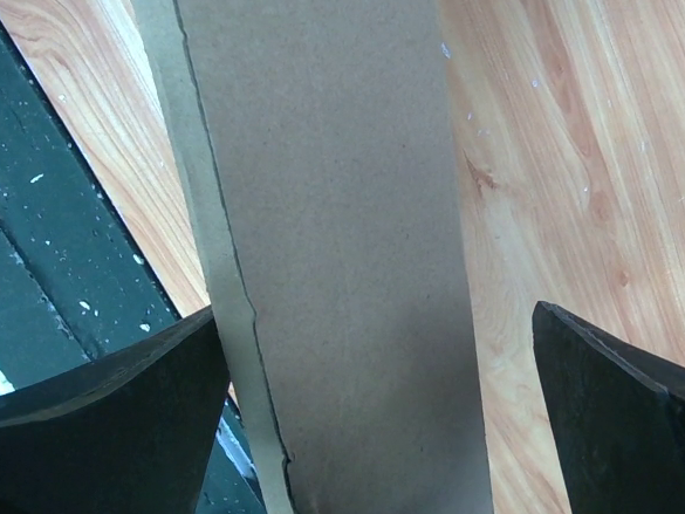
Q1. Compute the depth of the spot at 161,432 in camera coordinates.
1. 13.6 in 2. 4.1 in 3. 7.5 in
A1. 2.

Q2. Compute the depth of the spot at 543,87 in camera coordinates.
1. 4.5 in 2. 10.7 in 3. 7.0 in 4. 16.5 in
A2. 2.

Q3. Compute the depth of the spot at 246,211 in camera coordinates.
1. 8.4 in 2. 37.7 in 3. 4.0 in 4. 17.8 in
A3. 3.

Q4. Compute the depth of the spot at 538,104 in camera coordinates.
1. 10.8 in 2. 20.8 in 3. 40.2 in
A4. 1.

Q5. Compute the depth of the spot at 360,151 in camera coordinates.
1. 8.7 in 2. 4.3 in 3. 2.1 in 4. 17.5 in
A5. 2.

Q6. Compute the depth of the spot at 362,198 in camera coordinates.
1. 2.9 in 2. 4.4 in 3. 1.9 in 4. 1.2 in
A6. 2.

